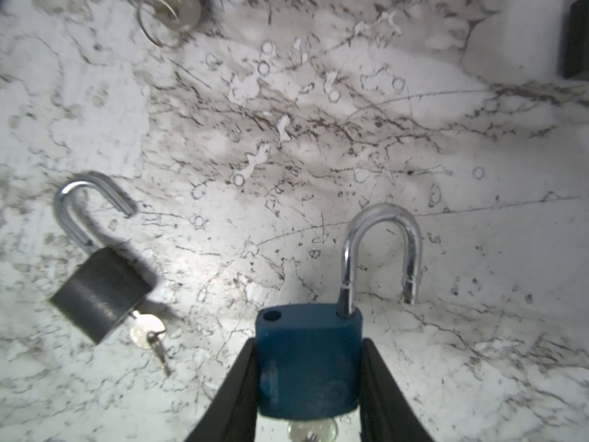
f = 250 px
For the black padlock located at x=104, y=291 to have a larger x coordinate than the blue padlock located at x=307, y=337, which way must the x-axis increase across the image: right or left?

left

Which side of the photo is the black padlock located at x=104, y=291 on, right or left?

left

